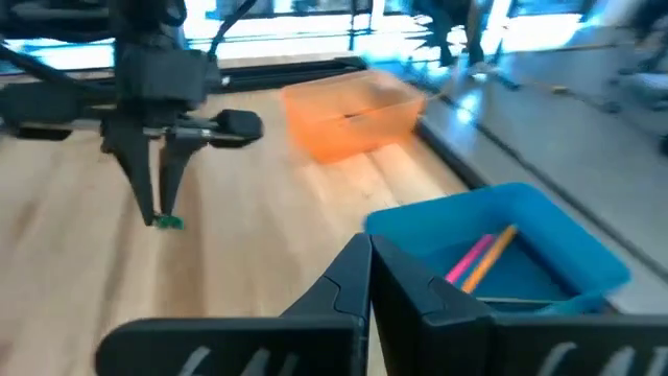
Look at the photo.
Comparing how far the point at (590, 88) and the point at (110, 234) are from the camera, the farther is the point at (590, 88).
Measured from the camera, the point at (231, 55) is 721mm away.
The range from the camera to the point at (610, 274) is 270mm.
